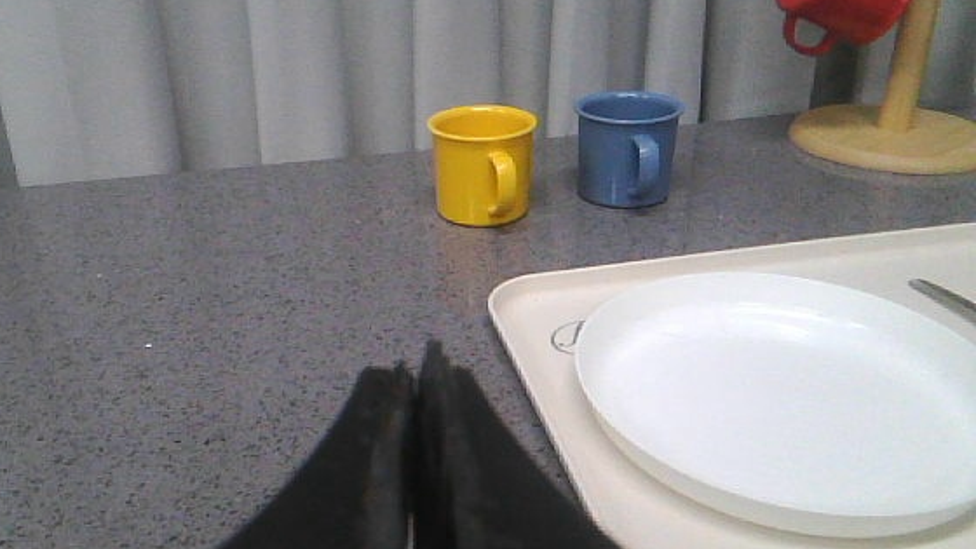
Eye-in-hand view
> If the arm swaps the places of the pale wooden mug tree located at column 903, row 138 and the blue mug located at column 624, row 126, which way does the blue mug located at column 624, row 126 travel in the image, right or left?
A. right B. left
A.
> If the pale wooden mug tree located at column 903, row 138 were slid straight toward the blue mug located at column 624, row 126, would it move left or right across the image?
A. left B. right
A.
